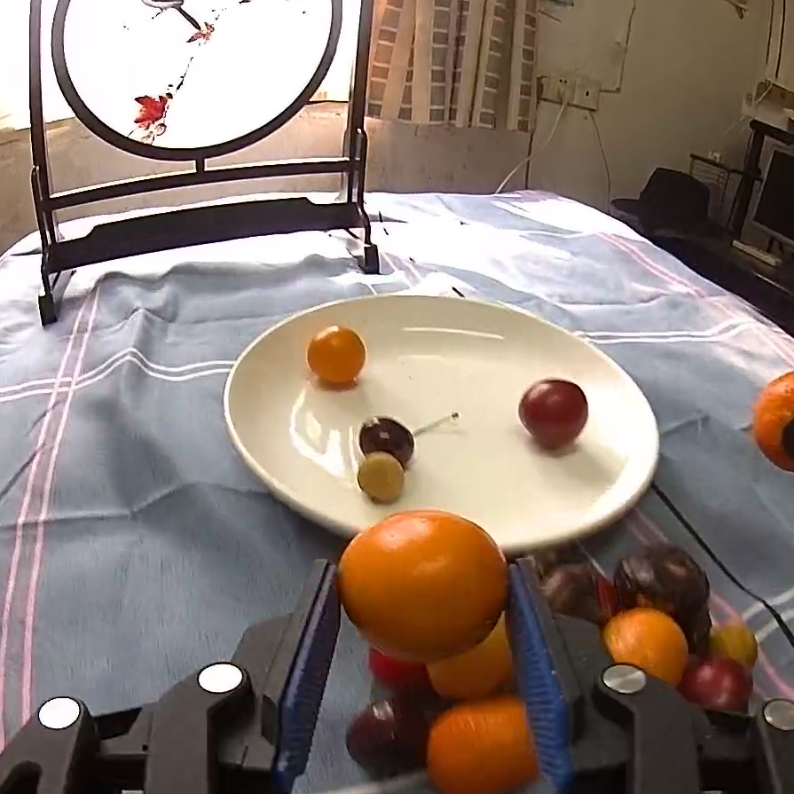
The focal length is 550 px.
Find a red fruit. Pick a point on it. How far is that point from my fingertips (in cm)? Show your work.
Where the fingertips would meet: pixel (419, 583), depth ≈ 13.1 cm
Red fruit: pixel (552, 409), depth ≈ 30.7 cm
Ahead = object depth - fingertip depth = 30.7 - 13.1 = 17.6 cm
Right of the fingertips ≈ 7.6 cm
Down from the fingertips ≈ -5.3 cm
Total distance = √(ahead² + right² + down²) = √(17.6² + 7.6² + (-5.3)²) = 19.9 cm
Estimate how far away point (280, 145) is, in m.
1.10
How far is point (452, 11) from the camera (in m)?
0.89
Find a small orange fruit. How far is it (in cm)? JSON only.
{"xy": [478, 745], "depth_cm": 15.2}
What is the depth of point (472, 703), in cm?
16.6
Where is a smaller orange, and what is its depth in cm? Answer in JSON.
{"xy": [646, 637], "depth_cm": 16.5}
